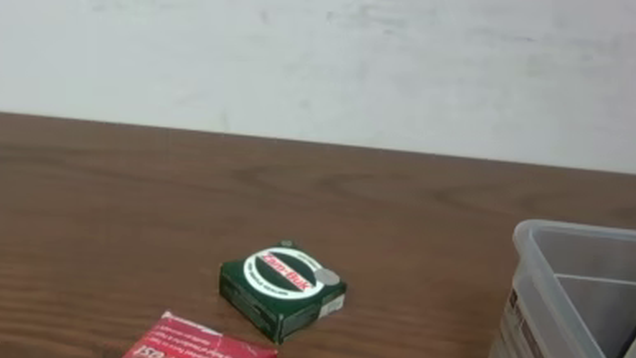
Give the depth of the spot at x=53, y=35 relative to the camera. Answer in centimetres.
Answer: approx. 56.3 cm
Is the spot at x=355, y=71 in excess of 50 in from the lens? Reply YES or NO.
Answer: NO
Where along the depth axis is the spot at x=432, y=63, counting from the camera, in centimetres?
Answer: approx. 59.1 cm
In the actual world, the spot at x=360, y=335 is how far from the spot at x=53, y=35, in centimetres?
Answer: approx. 45.4 cm
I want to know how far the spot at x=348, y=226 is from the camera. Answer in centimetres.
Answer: approx. 47.4 cm
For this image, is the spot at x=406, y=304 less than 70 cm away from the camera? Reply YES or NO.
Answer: YES
